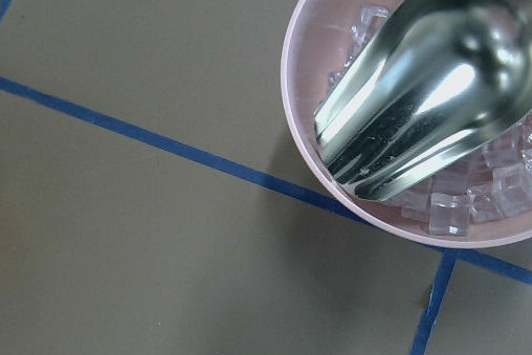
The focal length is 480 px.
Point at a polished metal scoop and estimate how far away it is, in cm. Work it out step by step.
Location: (459, 64)
Opposite edges: (394, 12), (516, 122)
Size in the image = √((516 − 394)² + (122 − 12)²) = 164 px
Actual size ≈ 9.6 cm
Depth = focal length × actual size ÷ size in the image = 480 × 9.6 ÷ 164 = 28.1 cm
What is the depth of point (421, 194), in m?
0.305
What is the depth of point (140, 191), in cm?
36.3
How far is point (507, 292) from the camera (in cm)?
34.5
